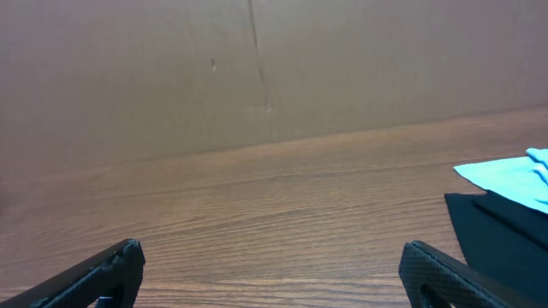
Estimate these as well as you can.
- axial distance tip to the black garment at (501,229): 0.168 m
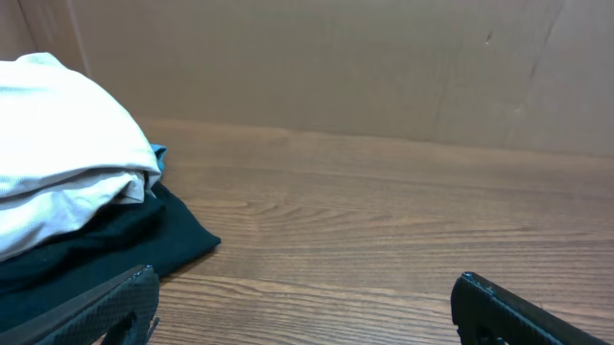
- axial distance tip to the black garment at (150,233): 0.166 m
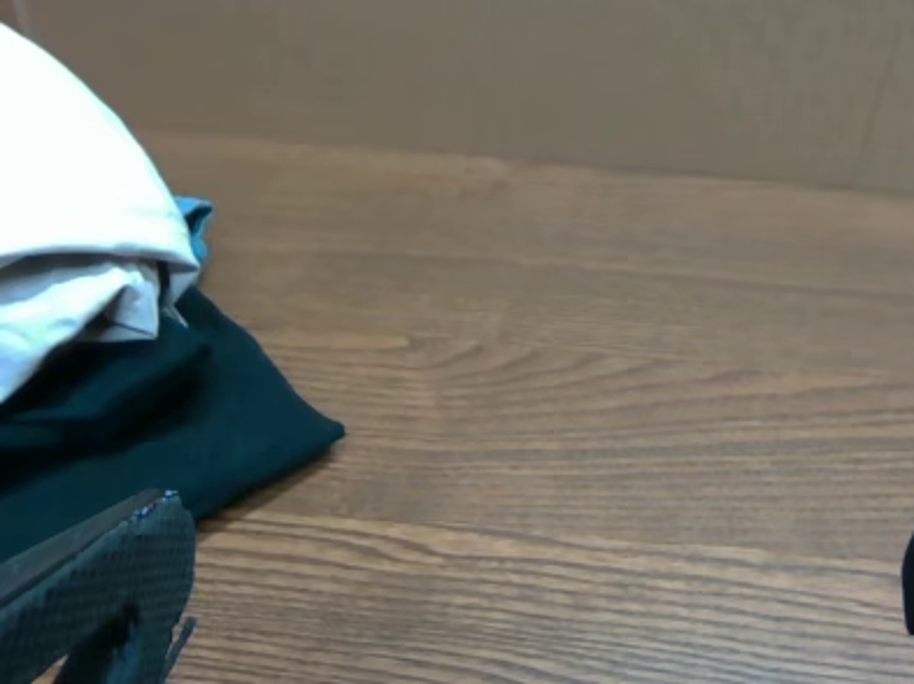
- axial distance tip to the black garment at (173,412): 0.166 m
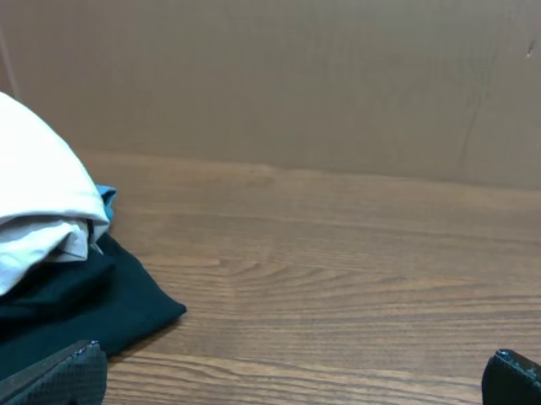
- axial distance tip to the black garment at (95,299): 0.166 m
